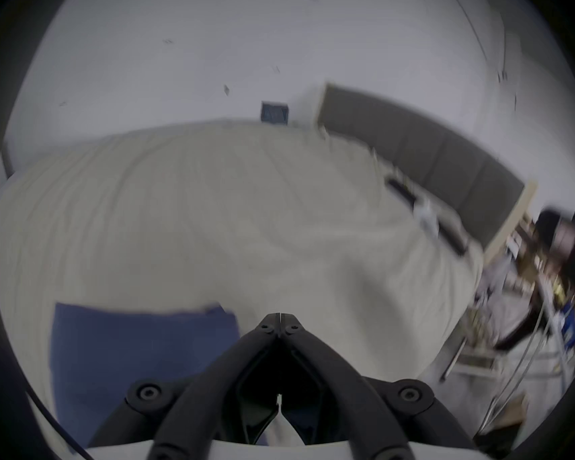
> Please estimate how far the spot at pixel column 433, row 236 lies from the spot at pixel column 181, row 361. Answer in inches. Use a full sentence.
As the crow flies, the spot at pixel column 433, row 236 to the spot at pixel column 181, row 361 is 23.4 in.
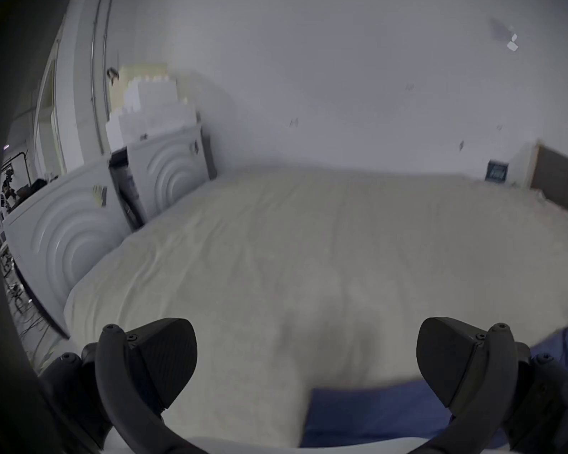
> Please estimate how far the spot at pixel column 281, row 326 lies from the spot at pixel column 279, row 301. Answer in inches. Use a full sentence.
As the crow flies, the spot at pixel column 281, row 326 to the spot at pixel column 279, row 301 is 2.3 in.
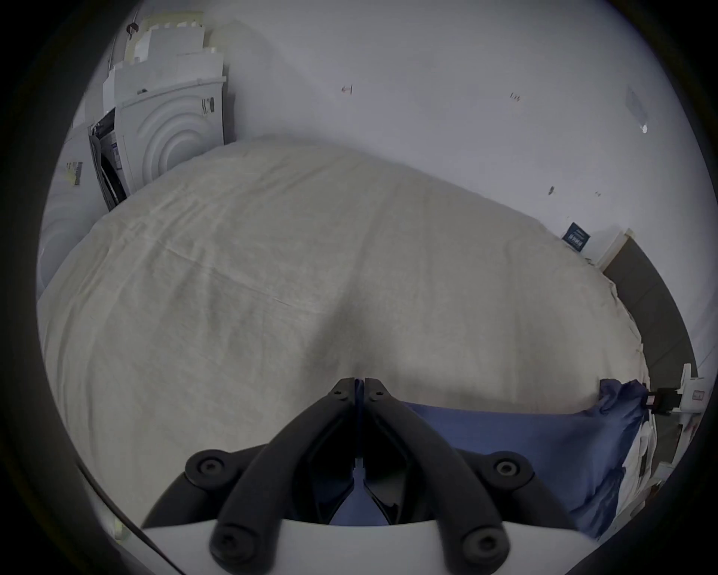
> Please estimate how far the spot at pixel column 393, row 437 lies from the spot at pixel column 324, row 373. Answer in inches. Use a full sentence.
As the crow flies, the spot at pixel column 393, row 437 to the spot at pixel column 324, row 373 is 5.8 in.
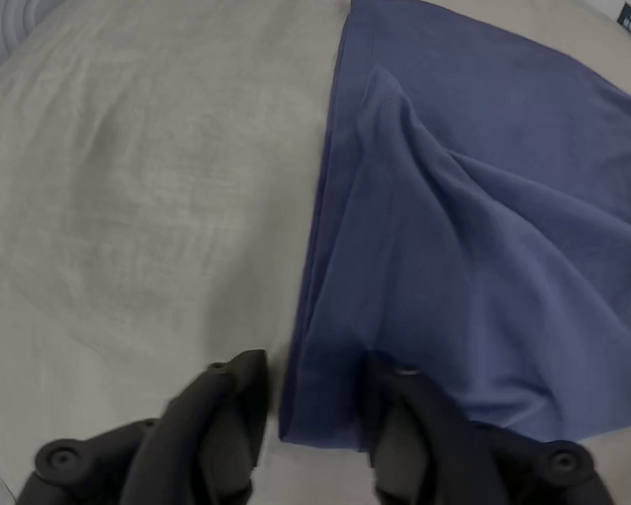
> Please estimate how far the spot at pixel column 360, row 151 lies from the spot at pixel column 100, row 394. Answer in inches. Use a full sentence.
As the crow flies, the spot at pixel column 360, row 151 to the spot at pixel column 100, row 394 is 8.0 in.
